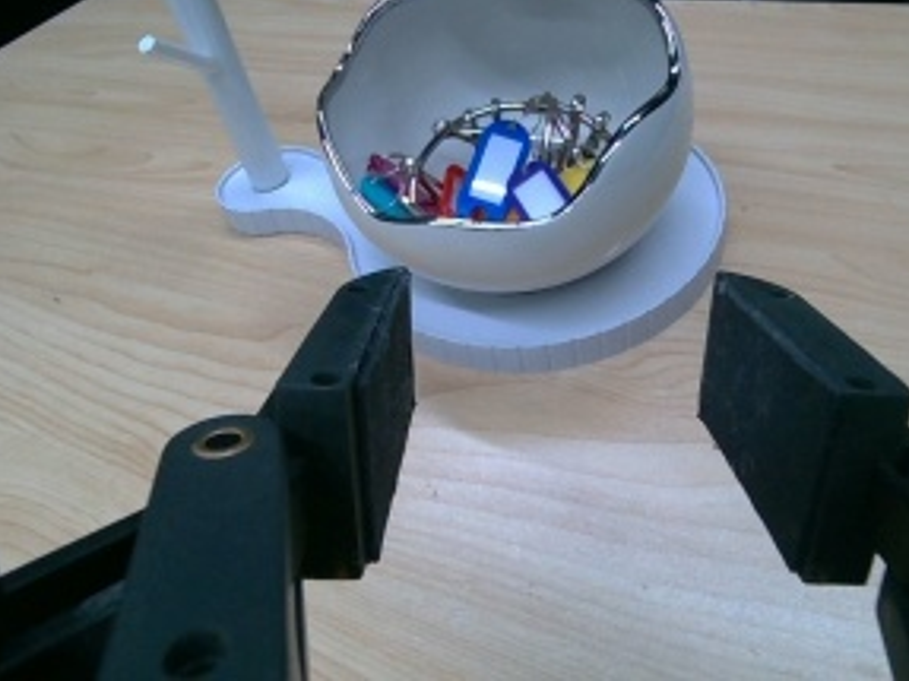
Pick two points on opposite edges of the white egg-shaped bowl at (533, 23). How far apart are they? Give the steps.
True span: about 12.5 cm
Opposite edges: (332, 181), (687, 62)
Span in the image = sqrt((687 - 332)^2 + (181 - 62)^2) = 374 px
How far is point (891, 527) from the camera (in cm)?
7.2
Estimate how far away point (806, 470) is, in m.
0.08
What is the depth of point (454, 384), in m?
0.27
